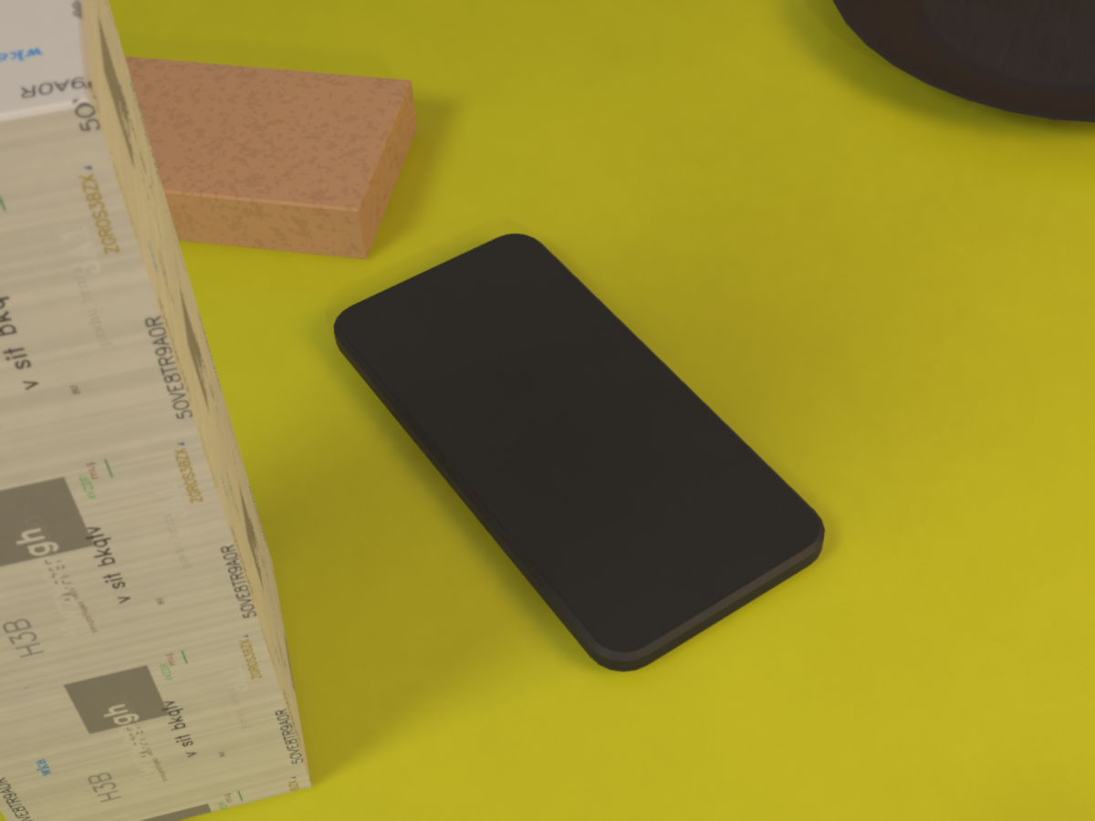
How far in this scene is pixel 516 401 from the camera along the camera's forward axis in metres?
0.422

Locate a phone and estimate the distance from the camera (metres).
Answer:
(578,450), 0.409 metres

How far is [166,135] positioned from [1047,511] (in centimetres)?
30.2

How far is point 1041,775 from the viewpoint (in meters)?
0.348

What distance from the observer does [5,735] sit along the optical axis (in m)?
0.304

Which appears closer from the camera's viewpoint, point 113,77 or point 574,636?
point 113,77

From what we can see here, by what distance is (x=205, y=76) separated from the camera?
1.670 feet

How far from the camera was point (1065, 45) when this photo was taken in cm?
53.6

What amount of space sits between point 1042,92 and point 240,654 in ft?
1.144

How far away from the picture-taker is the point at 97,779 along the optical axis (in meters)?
0.325

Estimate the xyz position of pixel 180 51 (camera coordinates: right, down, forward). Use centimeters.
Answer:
(-14.0, -13.7, 55.7)

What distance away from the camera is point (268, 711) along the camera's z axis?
32.3 cm

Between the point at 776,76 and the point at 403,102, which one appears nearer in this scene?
the point at 403,102

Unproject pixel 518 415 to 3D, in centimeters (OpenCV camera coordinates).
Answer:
(-0.8, 0.1, 41.8)

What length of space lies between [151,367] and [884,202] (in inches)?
12.21

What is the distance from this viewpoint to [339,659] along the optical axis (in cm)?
37.5

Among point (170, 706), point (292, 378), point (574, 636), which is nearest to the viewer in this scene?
point (170, 706)

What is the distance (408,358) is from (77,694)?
163mm
